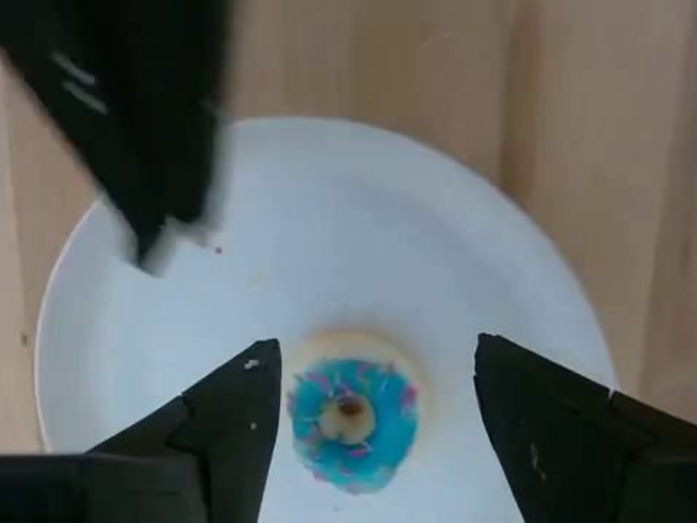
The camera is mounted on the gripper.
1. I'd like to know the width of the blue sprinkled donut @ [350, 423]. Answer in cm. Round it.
4 centimeters
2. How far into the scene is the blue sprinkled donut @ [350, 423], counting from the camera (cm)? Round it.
16 centimeters
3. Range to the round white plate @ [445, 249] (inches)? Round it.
6 inches
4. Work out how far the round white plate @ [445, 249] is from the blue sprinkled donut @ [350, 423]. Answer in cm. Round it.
7 centimeters
